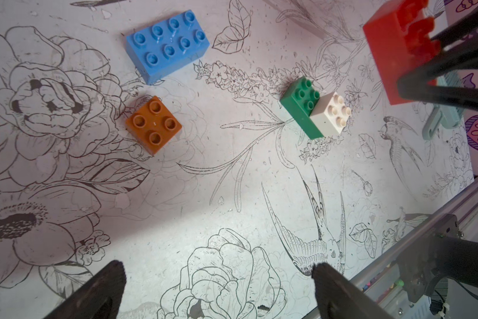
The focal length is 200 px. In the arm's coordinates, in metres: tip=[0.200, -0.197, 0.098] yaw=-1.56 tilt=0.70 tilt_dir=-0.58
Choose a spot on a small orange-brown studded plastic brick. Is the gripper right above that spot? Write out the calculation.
Small orange-brown studded plastic brick: pixel (152, 124)
Spot straight below the gripper: (178, 231)
Offset right in the picture ≈ -0.027 m
Offset up in the picture ≈ 0.083 m
Picture right, in the arm's axes = (cos(yaw), sin(yaw)) = (cos(-1.56), sin(-1.56)) = (0.011, -1.000)
Picture up, in the arm's axes = (-sin(yaw), cos(yaw)) = (1.000, 0.011)
Move = offset right * picture right + offset up * picture up = -0.027 * (0.011, -1.000) + 0.083 * (1.000, 0.011) = (0.083, 0.028) m
Goal = tip + move = (0.200, -0.197) + (0.083, 0.028) = (0.283, -0.169) m
Distance to move = sqrt(0.083^2 + 0.028^2) = 0.088 m
Lined up (within 0.02 m)? 0.088 >= 0.02, so no
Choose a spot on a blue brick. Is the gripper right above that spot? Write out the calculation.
Blue brick: pixel (164, 47)
Spot straight below the gripper: (178, 231)
Offset right in the picture ≈ -0.019 m
Offset up in the picture ≈ 0.142 m
Picture right, in the arm's axes = (cos(yaw), sin(yaw)) = (cos(-1.56), sin(-1.56)) = (0.011, -1.000)
Picture up, in the arm's axes = (-sin(yaw), cos(yaw)) = (1.000, 0.011)
Move = offset right * picture right + offset up * picture up = -0.019 * (0.011, -1.000) + 0.142 * (1.000, 0.011) = (0.142, 0.021) m
Goal = tip + move = (0.200, -0.197) + (0.142, 0.021) = (0.342, -0.176) m
Distance to move = sqrt(0.142^2 + 0.021^2) = 0.144 m
Lined up (within 0.02 m)? 0.144 >= 0.02, so no
